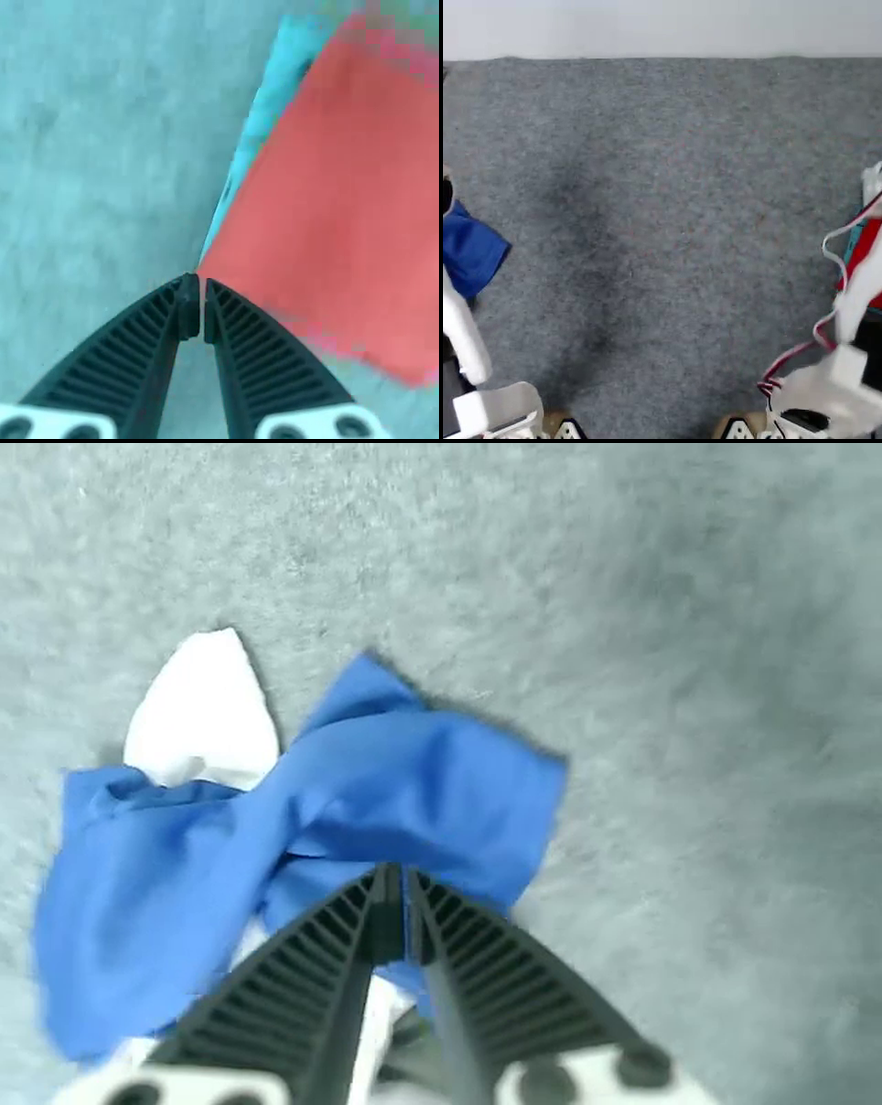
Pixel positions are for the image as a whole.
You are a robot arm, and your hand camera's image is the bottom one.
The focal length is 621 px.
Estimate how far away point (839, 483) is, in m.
0.246
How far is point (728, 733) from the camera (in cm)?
25.7
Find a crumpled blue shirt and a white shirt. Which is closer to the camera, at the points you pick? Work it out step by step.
Crumpled blue shirt: pixel (401, 794), depth ≈ 25.4 cm
White shirt: pixel (203, 709), depth ≈ 28.7 cm
Compare the depths: 25.4 < 28.7
Answer: crumpled blue shirt
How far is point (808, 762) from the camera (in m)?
0.250
